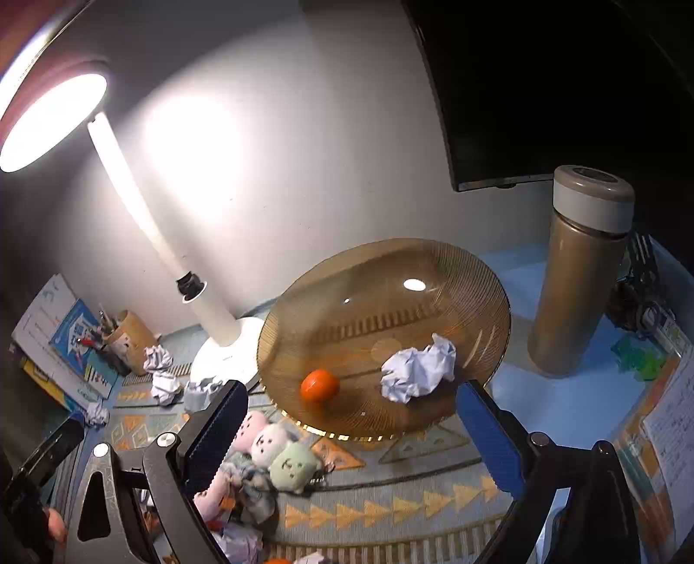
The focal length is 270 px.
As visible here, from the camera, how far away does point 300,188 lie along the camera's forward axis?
1.061ft

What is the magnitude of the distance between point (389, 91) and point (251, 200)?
0.759ft

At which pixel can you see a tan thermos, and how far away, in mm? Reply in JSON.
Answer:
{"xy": [577, 278], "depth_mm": 146}

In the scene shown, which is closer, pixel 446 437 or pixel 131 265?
pixel 446 437

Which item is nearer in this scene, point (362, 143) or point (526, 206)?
point (362, 143)

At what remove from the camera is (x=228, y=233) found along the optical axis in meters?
0.357

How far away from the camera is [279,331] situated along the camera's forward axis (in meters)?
0.319

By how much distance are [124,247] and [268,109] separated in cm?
34.9

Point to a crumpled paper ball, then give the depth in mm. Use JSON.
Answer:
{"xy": [419, 369], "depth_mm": 229}

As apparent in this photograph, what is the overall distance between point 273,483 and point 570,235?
330 mm

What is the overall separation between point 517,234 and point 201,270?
527 mm

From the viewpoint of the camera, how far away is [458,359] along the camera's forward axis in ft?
0.869

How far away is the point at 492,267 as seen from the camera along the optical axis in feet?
1.207

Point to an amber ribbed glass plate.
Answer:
[434, 269]

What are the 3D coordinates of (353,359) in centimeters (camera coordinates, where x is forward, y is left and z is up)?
(32.3, -0.3, -6.4)

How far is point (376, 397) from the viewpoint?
0.273 meters

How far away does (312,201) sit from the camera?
13.26 inches

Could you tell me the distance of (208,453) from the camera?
69 mm

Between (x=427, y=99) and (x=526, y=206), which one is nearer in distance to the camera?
(x=427, y=99)

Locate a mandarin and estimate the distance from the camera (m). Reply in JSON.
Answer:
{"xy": [320, 385], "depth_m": 0.256}

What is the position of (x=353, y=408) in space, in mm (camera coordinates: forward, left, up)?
(261, -3, -104)
